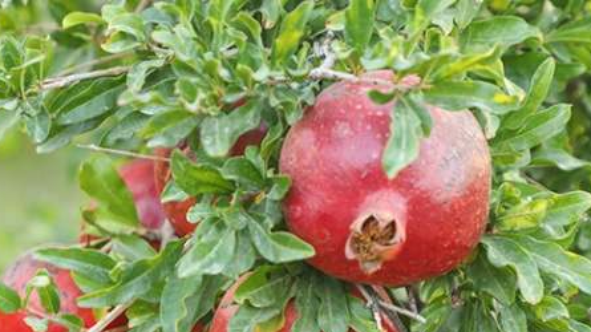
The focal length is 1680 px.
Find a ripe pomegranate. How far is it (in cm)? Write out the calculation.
Location: (376, 202)
Opposite edges: (283, 146), (480, 231)
Apparent size = √((480 − 283)² + (231 − 146)²) = 215 px
True size ≈ 8.9 cm
Distance = focal length × true size / apparent size = 1680 × 8.9 / 215 = 69.5 cm
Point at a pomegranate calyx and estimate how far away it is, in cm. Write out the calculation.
Location: (375, 239)
Opposite edges: (353, 259), (400, 218)
Apparent size = √((400 − 353)² + (259 − 218)²) = 62 px
True size ≈ 2.5 cm
Distance = focal length × true size / apparent size = 1680 × 2.5 / 62 = 67.7 cm
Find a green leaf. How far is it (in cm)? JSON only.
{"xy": [569, 267], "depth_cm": 73.6}
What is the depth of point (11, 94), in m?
0.764
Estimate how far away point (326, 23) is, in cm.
76.5
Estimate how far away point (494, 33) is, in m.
0.774
